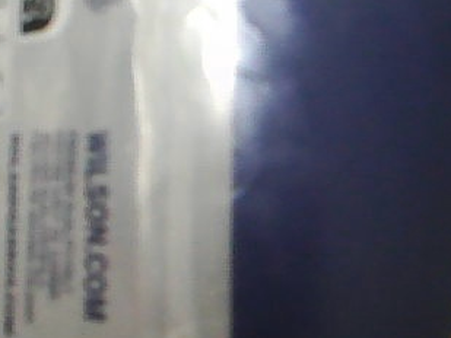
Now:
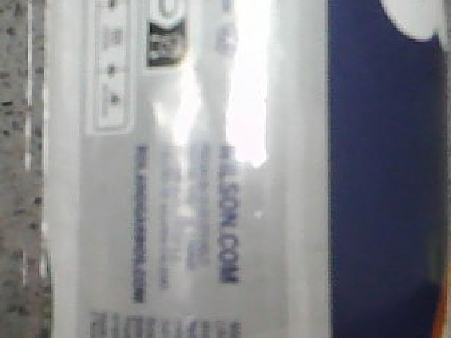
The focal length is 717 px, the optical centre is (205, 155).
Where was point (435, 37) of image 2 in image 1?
moved
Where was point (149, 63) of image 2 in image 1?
moved
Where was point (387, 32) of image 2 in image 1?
moved
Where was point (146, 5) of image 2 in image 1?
moved
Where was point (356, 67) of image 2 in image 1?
moved
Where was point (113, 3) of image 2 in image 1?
moved
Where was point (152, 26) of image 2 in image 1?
moved
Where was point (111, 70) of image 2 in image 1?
moved
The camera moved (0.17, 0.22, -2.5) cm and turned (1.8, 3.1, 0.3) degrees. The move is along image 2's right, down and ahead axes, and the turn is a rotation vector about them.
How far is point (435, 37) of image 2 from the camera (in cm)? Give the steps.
Match in image 1: it moved, so can't triangulate
Depth ~ 9.2 cm
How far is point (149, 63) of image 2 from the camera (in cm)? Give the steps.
Match in image 1: it moved, so can't triangulate
Depth ~ 8.2 cm
